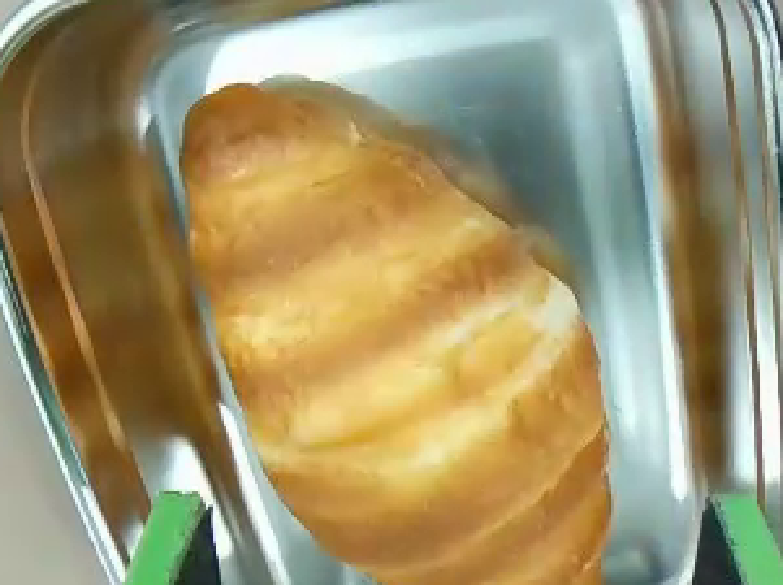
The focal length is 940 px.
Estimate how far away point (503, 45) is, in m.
0.180
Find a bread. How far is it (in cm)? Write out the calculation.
Pixel: (412, 362)
Edges: (250, 430), (578, 312)
Apparent span = √((578 - 250)² + (430 - 312)²) = 349 px
Actual span ≈ 6.3 cm
Depth = focal length · actual span / apparent span = 940 · 6.3 / 349 = 17.0 cm
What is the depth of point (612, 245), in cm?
19.5
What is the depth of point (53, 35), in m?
0.137
